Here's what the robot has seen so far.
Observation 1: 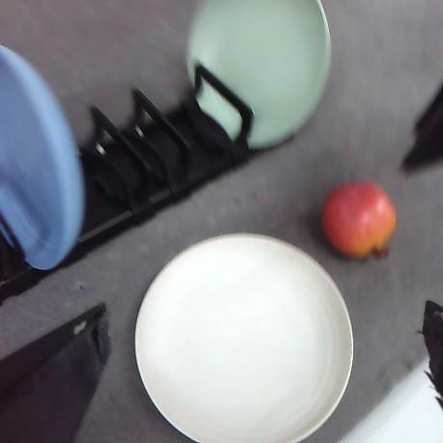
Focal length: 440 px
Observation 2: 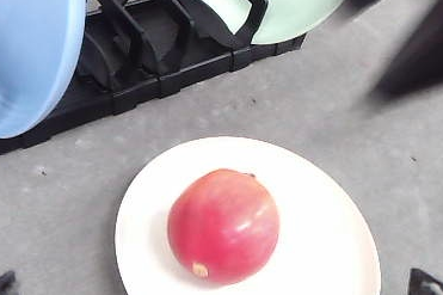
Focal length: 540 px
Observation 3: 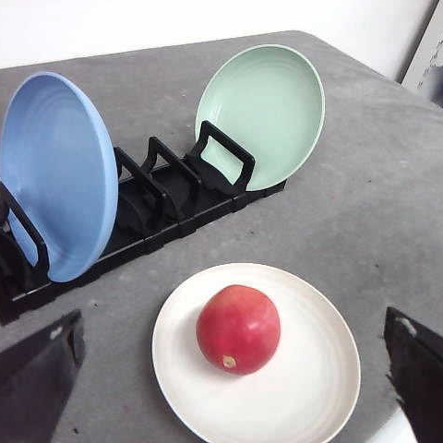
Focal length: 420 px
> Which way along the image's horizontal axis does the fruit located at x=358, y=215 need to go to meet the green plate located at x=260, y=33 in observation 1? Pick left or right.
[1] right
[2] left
2
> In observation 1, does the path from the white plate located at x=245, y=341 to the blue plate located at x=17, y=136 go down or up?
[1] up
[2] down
1
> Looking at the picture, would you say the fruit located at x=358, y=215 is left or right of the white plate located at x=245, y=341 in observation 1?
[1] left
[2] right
2
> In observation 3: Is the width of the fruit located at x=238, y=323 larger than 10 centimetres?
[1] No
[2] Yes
1
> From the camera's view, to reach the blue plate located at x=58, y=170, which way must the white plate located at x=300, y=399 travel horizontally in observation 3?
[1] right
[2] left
2
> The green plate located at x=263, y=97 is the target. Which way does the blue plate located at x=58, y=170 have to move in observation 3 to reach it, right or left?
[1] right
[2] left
1
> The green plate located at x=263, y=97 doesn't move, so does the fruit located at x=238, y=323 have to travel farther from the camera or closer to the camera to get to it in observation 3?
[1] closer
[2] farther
2
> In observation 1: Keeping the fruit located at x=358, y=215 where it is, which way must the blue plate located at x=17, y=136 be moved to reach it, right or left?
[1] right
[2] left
1
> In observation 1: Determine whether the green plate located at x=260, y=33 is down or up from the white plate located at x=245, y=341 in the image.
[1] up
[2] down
1
